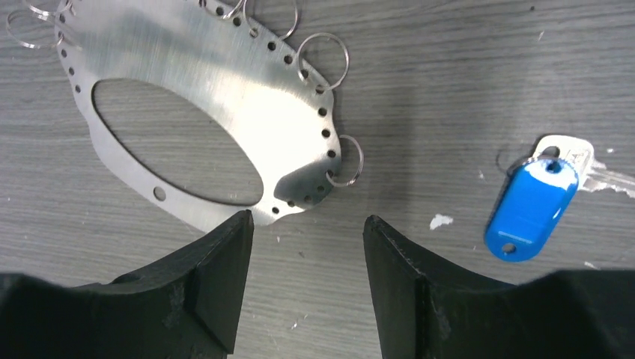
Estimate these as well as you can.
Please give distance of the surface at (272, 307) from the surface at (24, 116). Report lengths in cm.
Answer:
20 cm
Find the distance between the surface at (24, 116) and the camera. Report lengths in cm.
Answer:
20 cm
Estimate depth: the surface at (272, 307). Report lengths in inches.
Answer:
8 in
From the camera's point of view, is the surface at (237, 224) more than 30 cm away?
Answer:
nope
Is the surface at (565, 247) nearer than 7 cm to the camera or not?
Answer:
nope
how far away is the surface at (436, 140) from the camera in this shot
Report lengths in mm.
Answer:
139 mm
